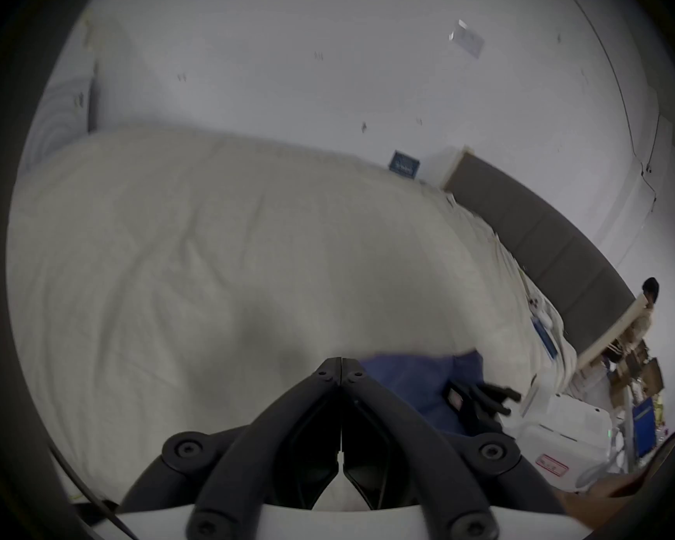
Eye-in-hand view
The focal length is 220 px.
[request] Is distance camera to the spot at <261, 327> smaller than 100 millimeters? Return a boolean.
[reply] false
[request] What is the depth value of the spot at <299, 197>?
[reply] 491 millimeters
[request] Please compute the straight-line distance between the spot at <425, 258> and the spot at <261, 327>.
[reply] 388 millimeters
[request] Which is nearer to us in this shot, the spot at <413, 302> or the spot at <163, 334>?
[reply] the spot at <163, 334>
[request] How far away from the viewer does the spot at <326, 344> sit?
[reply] 258 millimeters
